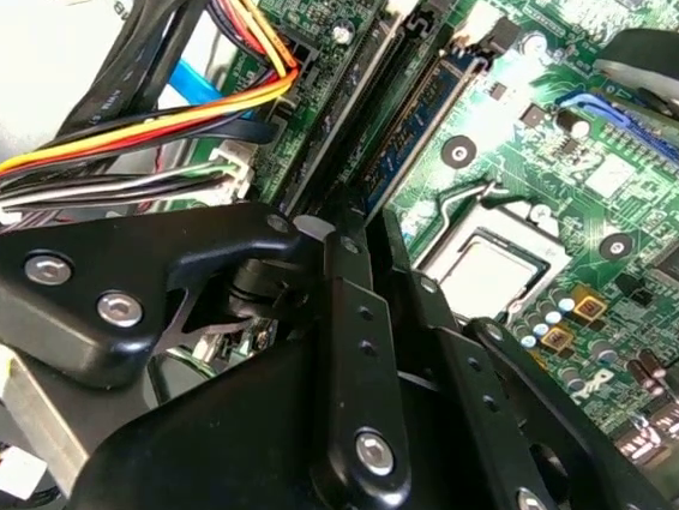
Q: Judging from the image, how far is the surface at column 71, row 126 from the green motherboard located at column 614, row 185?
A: 172 millimeters
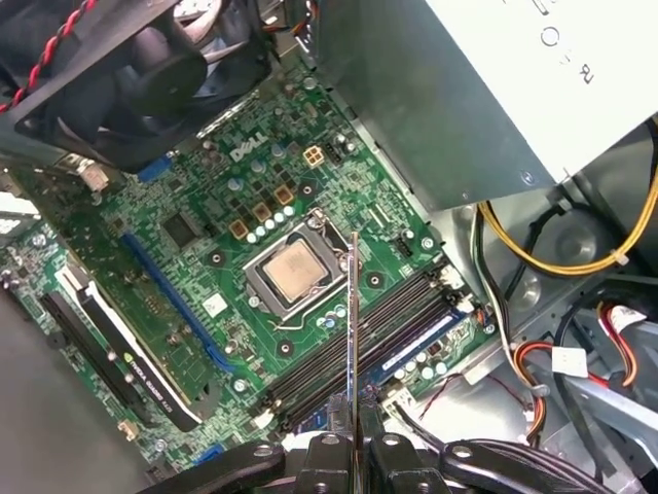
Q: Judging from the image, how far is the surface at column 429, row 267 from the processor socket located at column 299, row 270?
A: 87 millimeters
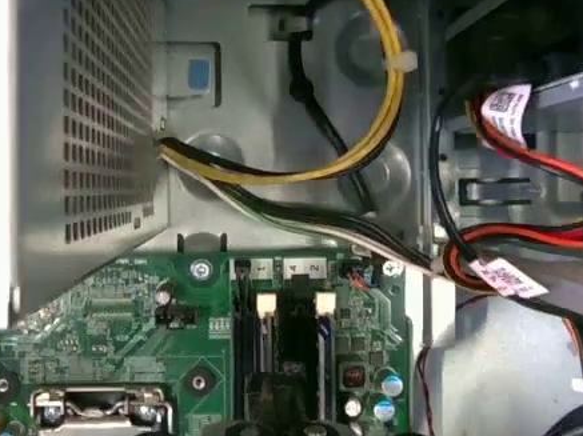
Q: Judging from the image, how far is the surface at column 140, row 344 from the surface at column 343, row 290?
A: 81 millimeters
